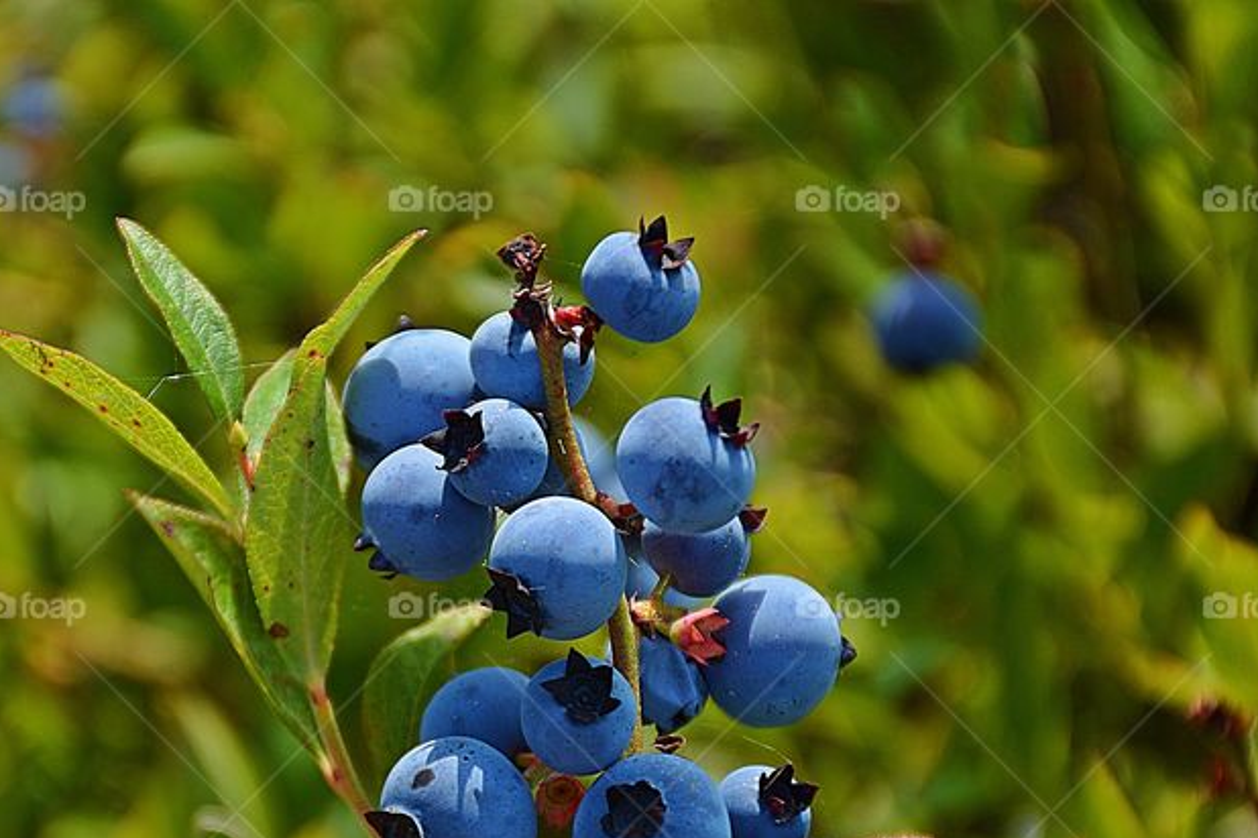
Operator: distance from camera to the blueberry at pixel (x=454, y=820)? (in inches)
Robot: 6.9 inches
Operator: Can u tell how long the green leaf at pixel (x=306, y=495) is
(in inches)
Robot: 1.1 inches
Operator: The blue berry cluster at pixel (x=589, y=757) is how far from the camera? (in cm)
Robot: 17.6 centimeters
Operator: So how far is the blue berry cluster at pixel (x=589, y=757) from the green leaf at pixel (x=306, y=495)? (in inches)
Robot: 1.0 inches
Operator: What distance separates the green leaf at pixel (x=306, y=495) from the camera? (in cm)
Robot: 18.3 centimeters
